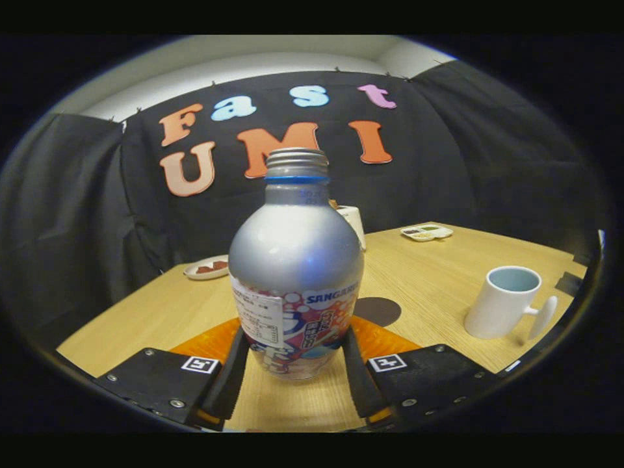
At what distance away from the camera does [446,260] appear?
35.0 cm

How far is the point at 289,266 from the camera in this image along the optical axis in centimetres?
7.4

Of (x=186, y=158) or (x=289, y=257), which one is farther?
(x=186, y=158)

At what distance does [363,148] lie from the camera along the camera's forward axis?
72.6 centimetres

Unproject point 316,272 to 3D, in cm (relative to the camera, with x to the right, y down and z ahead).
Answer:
(0.2, 1.6, 7.6)

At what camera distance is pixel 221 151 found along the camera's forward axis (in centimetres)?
70.0

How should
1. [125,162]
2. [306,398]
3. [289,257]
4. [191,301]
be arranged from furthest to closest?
[125,162] → [191,301] → [306,398] → [289,257]

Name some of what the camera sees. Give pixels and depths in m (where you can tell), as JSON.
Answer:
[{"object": "bottle", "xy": [295, 272], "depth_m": 0.074}, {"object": "dark round coaster", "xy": [380, 310], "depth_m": 0.249}, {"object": "wooden table", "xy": [439, 286], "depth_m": 0.268}, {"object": "flat tray", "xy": [426, 231], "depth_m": 0.559}, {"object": "small plate", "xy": [208, 268], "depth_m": 0.559}, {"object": "white box", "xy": [353, 222]}]

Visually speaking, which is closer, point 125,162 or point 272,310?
point 272,310

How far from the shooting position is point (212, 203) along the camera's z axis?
740 millimetres

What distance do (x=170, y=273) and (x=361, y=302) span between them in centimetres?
70.1

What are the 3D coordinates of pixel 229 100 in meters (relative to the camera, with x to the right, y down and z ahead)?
(-0.313, -0.634, 0.655)

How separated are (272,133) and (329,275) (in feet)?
2.554

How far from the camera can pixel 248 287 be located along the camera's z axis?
0.079 metres

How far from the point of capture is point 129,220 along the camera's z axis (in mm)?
659

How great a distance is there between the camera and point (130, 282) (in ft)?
2.077

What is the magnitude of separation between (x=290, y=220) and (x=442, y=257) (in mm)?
403

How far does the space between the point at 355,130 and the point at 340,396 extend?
851 millimetres
